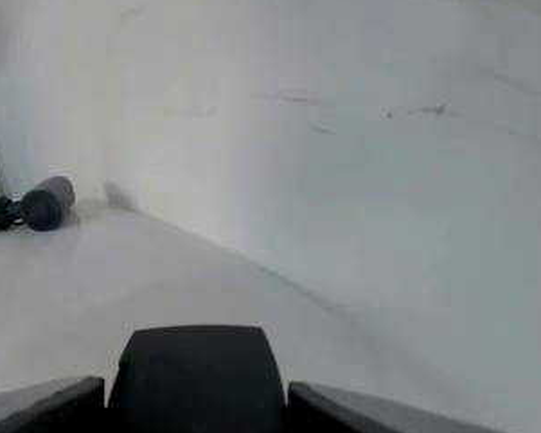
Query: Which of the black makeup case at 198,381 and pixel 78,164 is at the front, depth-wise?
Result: The black makeup case at 198,381 is the nearer one.
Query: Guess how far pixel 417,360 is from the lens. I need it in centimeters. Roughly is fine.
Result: Depth: 22 centimeters.
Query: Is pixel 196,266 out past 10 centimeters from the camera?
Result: Yes.
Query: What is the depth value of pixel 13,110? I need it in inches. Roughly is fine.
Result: 36 inches.
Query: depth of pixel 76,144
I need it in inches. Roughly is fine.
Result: Roughly 21 inches.
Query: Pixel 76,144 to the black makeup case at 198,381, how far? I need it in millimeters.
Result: I get 652 millimeters.
